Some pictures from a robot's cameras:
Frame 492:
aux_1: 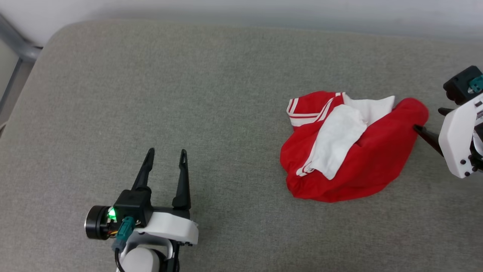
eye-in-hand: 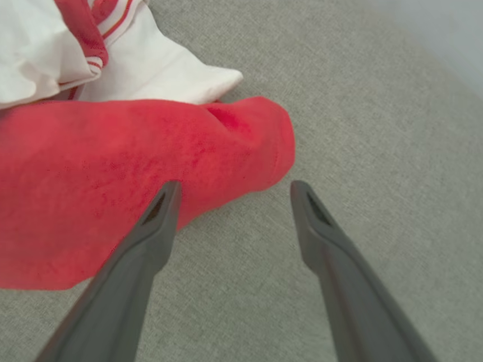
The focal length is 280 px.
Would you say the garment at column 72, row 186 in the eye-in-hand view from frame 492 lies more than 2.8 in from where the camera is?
yes
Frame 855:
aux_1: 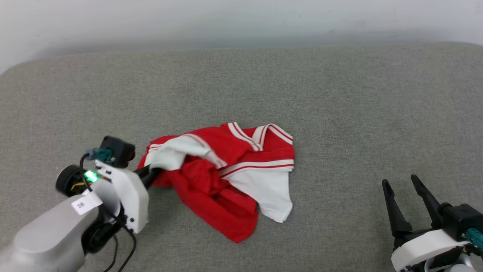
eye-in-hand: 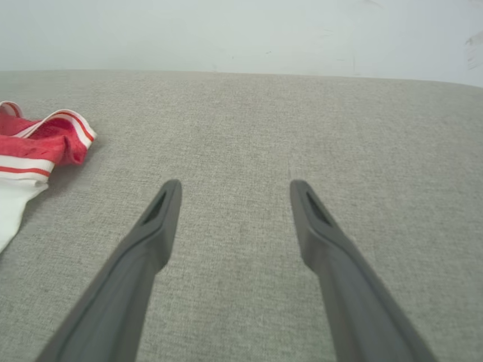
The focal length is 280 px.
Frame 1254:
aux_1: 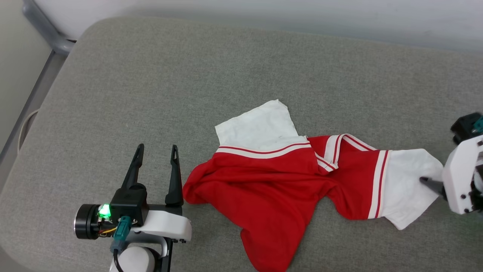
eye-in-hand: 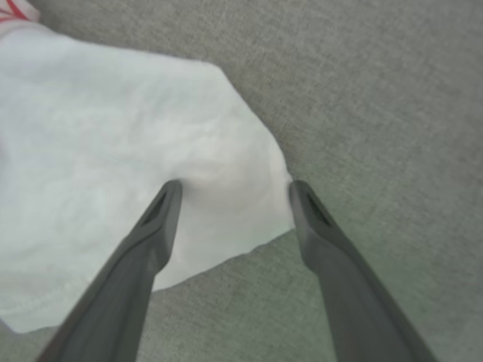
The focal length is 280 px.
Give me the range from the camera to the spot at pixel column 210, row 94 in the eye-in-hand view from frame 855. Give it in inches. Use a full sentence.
Along the camera's viewing axis, the spot at pixel column 210, row 94 in the eye-in-hand view from frame 855 is 12.9 in out.
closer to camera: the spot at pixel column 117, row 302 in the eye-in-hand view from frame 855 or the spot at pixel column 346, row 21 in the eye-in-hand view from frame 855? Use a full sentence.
Between the spot at pixel column 346, row 21 in the eye-in-hand view from frame 855 and the spot at pixel column 117, row 302 in the eye-in-hand view from frame 855, the nearer to the camera turns out to be the spot at pixel column 117, row 302 in the eye-in-hand view from frame 855.
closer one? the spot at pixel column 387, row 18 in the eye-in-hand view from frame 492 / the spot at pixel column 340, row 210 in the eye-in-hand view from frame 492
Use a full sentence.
Between the spot at pixel column 387, row 18 in the eye-in-hand view from frame 492 and the spot at pixel column 340, row 210 in the eye-in-hand view from frame 492, the lens is nearest to the spot at pixel column 340, row 210 in the eye-in-hand view from frame 492.
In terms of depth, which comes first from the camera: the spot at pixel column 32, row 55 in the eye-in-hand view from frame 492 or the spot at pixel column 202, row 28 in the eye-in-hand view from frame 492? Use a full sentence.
From the camera's viewpoint, the closer of the spot at pixel column 32, row 55 in the eye-in-hand view from frame 492 and the spot at pixel column 202, row 28 in the eye-in-hand view from frame 492 is the spot at pixel column 32, row 55 in the eye-in-hand view from frame 492.
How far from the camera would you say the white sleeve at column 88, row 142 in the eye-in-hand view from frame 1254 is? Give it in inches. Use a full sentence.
The range from the camera to the white sleeve at column 88, row 142 in the eye-in-hand view from frame 1254 is 4.0 in.
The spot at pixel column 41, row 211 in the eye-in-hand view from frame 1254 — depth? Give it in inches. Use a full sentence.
The spot at pixel column 41, row 211 in the eye-in-hand view from frame 1254 lies at roughly 4.2 in from the camera.
